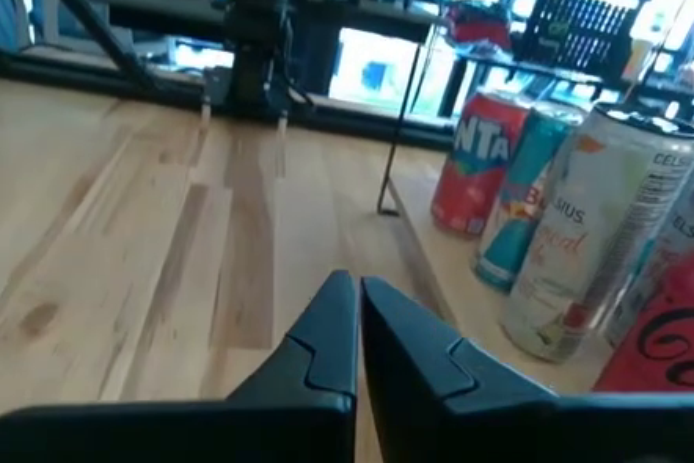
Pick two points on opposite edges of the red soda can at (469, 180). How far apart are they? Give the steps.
Physical size ~ 12.1 cm
Edges: (451, 230), (502, 93)
Size in pixels = sqrt((502 - 451)**2 + (230 - 93)**2) = 146 px
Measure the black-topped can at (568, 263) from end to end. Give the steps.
Physical size ~ 15.7 cm
Edges: (522, 348), (651, 113)
Size in pixels = sqrt((651 - 522)**2 + (348 - 113)**2) = 268 px
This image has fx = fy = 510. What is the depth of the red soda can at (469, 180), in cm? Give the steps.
Depth = focal length * physical size / size in pixels = 510 * 12.1 / 146 = 42.3 cm
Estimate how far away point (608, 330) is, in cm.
36.1
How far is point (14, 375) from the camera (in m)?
0.289
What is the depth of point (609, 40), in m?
2.283
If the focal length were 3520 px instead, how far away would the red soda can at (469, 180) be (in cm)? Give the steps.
Depth = focal length * physical size / size in pixels = 3520 * 12.1 / 146 = 291.7 cm
